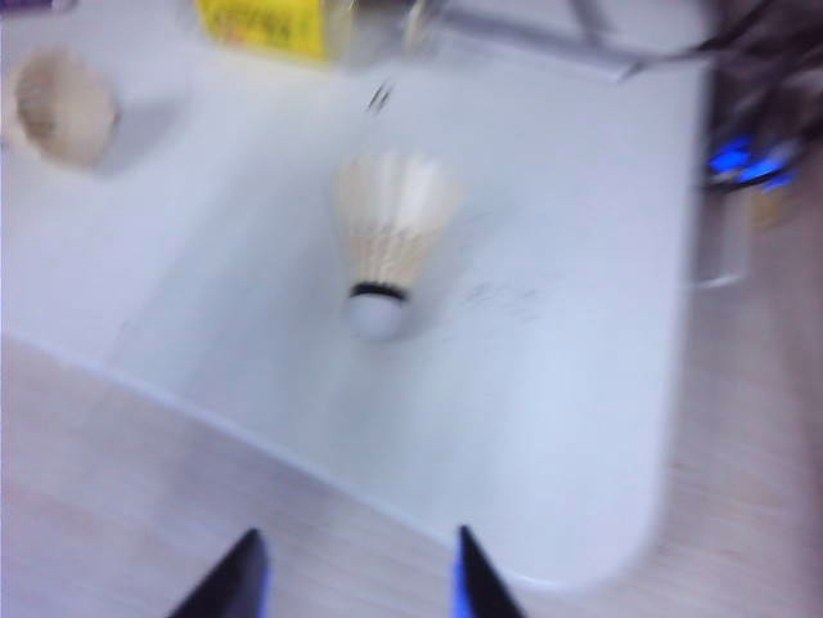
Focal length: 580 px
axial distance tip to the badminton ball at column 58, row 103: 27 cm
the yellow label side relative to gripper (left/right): left
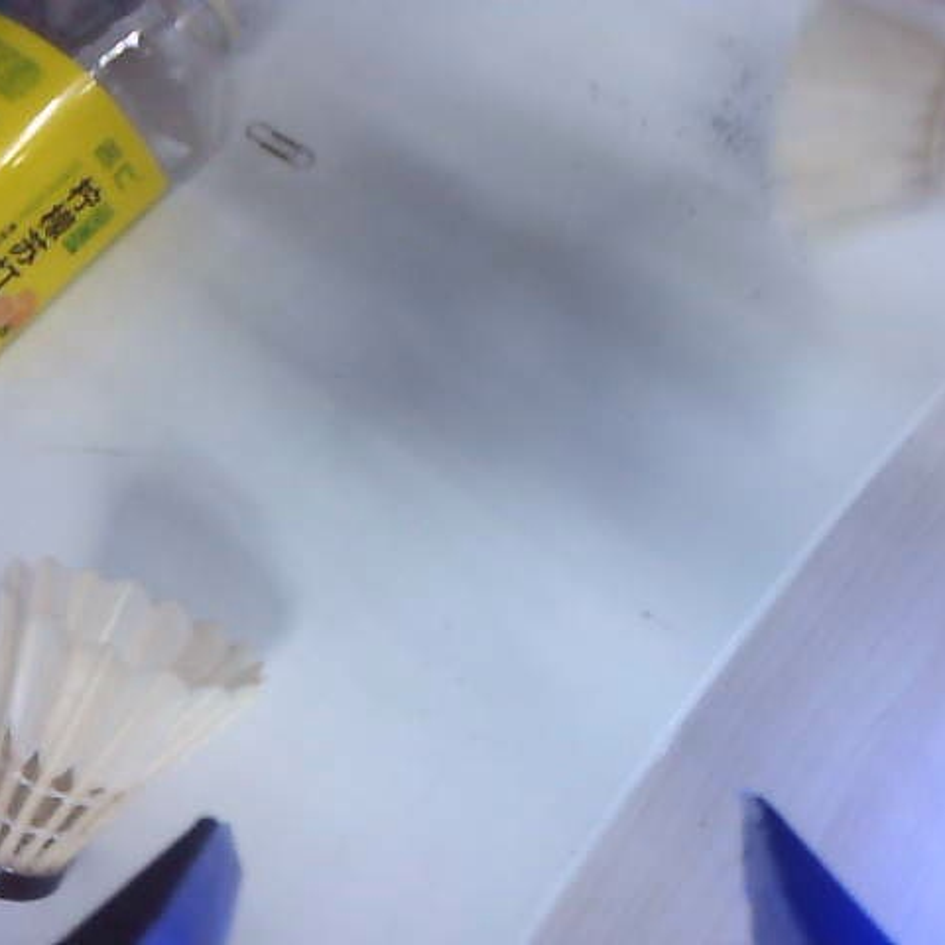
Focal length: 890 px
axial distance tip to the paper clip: 27 cm
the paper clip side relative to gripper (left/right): left
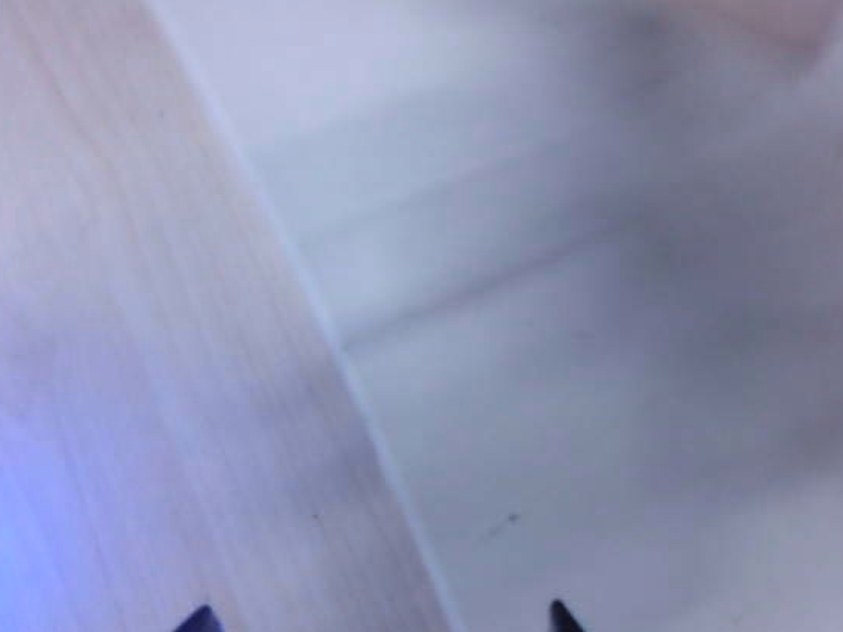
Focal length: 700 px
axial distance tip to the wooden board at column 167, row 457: 12 cm
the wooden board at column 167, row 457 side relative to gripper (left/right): left
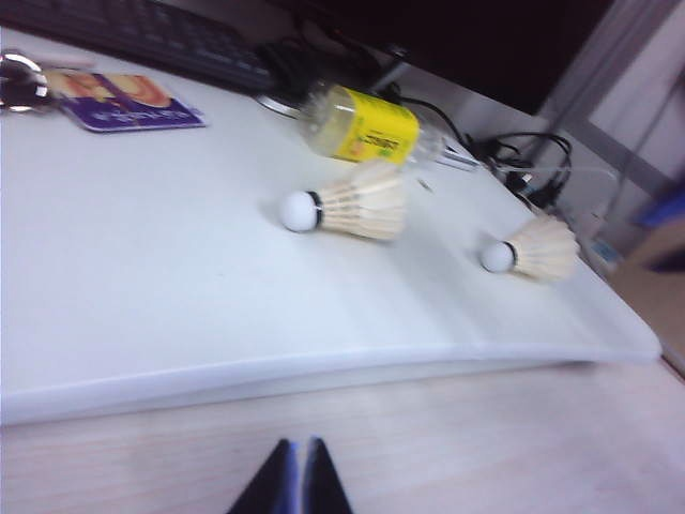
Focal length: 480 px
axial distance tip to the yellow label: 40 cm
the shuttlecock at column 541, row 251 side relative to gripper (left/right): right
